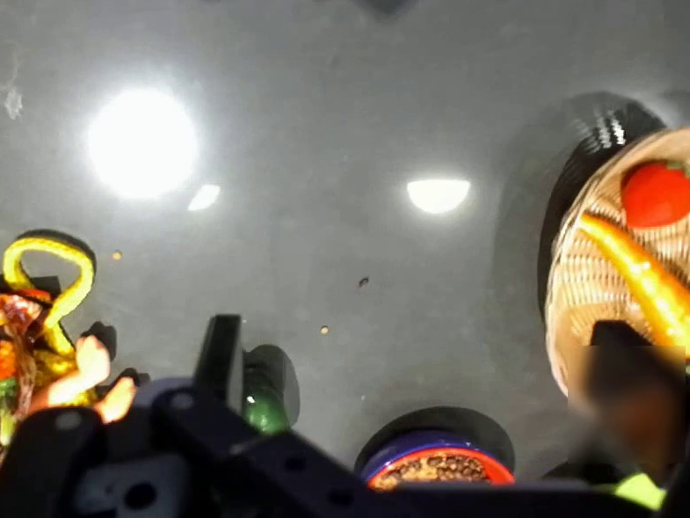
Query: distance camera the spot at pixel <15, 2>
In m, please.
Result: 0.382 m
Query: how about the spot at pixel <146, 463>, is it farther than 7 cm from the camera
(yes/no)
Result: Yes
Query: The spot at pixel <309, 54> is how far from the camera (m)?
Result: 0.423 m
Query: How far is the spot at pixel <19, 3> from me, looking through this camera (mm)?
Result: 383 mm
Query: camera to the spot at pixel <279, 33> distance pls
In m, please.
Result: 0.415 m
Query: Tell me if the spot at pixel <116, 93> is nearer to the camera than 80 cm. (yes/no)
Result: Yes
